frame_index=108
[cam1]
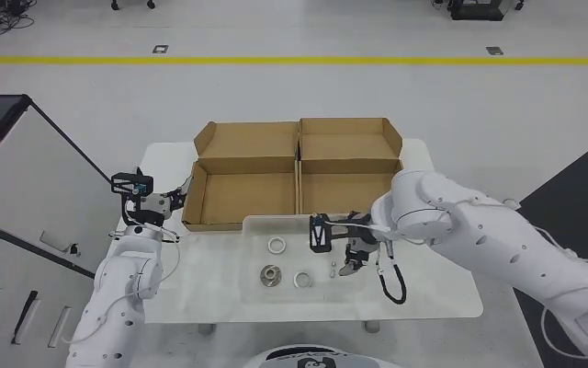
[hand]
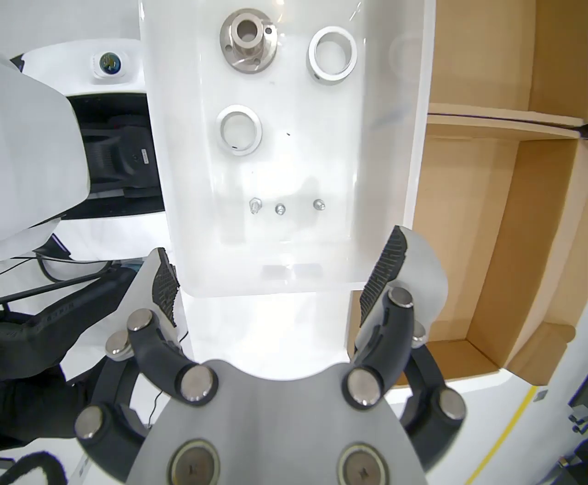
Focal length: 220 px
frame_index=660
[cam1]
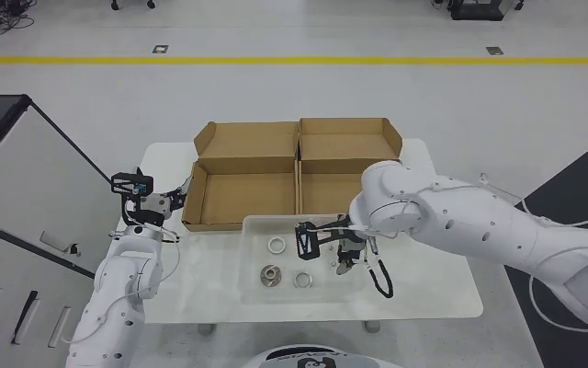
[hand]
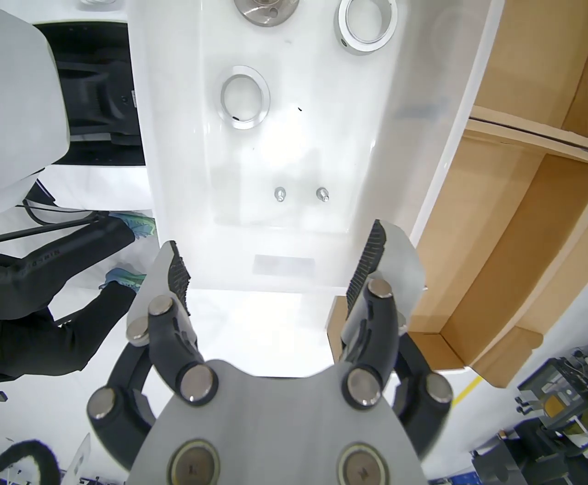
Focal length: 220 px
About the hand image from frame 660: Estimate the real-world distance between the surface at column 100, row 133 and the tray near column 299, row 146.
~26.8 inches
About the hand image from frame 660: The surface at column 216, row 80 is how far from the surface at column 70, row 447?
~180.3 inches
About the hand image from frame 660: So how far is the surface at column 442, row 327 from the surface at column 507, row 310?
~4.5 inches
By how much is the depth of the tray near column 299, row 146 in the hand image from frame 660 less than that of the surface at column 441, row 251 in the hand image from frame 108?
2.7 inches
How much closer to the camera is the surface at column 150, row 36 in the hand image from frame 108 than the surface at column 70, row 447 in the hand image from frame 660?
94.2 inches
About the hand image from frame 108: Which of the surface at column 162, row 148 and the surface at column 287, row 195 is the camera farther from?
The surface at column 287, row 195
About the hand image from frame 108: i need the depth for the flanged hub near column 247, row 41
~7.8 inches
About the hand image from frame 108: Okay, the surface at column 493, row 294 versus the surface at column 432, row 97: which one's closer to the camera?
The surface at column 432, row 97
